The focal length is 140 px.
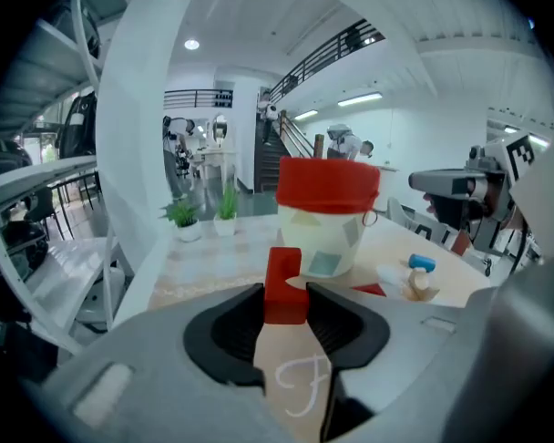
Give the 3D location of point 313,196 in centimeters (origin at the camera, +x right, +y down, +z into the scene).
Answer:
(4.9, -3.3, 17.7)

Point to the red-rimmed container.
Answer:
(328, 216)

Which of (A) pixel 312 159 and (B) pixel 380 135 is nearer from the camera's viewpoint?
(A) pixel 312 159

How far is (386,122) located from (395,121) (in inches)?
9.01

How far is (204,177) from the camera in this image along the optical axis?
2966 millimetres

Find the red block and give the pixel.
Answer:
[284,283]

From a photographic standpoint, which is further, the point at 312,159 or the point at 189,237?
the point at 189,237

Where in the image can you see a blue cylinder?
(421, 260)

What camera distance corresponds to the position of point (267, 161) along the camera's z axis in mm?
3313

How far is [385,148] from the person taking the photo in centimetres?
238.9

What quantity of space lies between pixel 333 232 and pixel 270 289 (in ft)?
0.437

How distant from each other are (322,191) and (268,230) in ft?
0.780

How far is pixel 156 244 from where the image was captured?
0.277 meters

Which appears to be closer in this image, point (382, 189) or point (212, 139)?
point (382, 189)

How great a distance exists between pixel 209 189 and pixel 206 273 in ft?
10.360

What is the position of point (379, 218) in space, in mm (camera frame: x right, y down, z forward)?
(436, -11, 502)

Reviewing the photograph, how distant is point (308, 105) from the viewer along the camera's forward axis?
3.610 m

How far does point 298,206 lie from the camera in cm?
19.4

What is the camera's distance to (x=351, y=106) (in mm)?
2806

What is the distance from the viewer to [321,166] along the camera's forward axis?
0.527ft
